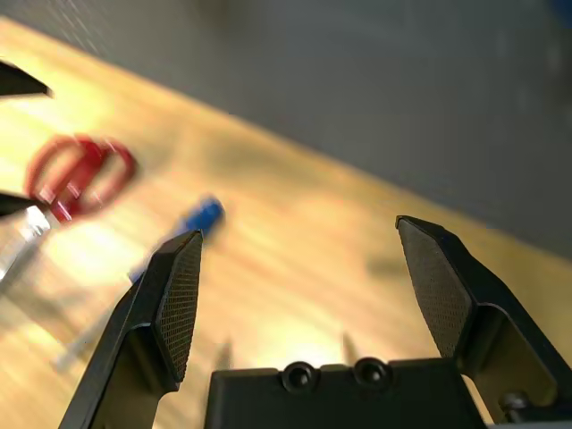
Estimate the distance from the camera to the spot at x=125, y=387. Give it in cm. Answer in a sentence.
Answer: It's about 7.4 cm away.
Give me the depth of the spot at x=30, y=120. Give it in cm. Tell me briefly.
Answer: About 34.2 cm.
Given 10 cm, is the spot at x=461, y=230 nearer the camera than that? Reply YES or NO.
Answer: NO
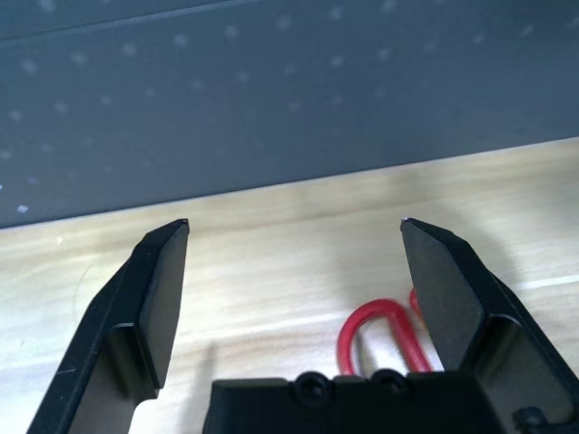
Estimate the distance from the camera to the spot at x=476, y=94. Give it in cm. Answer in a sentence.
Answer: It's about 19.2 cm away.
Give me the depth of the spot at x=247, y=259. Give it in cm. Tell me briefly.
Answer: About 23.3 cm.
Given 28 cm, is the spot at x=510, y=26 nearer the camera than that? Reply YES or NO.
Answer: YES
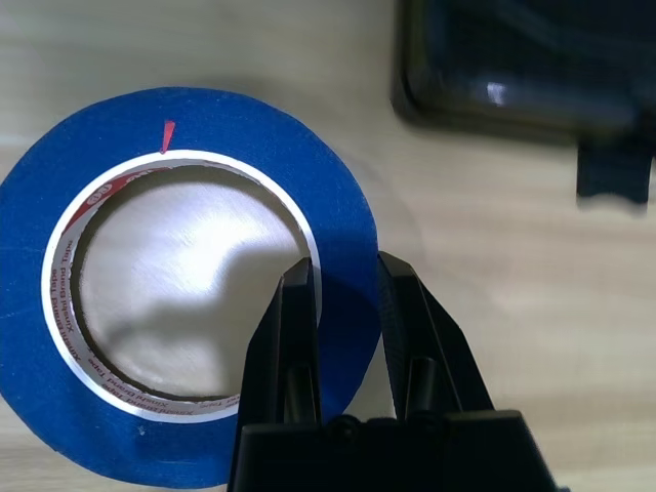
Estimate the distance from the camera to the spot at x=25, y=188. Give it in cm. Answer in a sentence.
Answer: It's about 12.3 cm away.
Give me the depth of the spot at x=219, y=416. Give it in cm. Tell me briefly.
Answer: About 13.1 cm.
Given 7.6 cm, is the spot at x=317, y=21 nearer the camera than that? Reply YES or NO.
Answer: NO
